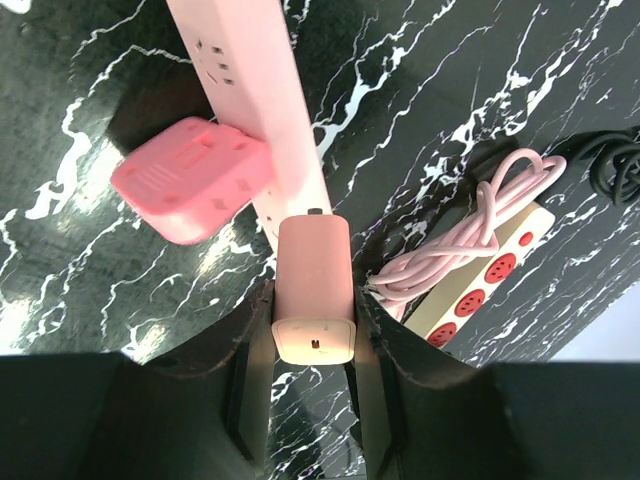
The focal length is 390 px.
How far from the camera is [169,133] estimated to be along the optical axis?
7.18 inches

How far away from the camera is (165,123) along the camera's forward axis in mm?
194

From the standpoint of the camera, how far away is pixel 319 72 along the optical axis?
0.212 meters

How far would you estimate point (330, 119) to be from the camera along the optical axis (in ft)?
0.760

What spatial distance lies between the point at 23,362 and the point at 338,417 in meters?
0.495

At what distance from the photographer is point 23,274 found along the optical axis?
20.8 centimetres

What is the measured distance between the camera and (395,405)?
7.3 centimetres

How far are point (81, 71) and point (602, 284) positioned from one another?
71.8 cm

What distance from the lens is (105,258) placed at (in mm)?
223

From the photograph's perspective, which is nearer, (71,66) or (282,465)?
(71,66)

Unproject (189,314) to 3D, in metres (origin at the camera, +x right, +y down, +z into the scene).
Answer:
(-0.094, 0.050, 0.276)

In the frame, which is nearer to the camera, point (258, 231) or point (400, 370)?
point (400, 370)

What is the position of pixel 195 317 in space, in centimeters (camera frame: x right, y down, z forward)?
(-9.1, 5.3, 28.0)

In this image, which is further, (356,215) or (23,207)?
(356,215)

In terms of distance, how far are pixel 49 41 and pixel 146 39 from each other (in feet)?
0.120

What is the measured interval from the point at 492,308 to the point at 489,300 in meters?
0.025

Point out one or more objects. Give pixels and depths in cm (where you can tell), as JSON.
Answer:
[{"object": "white strip", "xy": [500, 265], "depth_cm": 36.1}, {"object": "coiled pink cable", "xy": [470, 235]}, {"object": "hot-pink cube adapter", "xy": [190, 180]}, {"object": "pale pink plug", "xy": [313, 255], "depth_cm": 13.7}, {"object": "pink power strip", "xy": [250, 90]}]

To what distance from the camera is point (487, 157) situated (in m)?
0.312
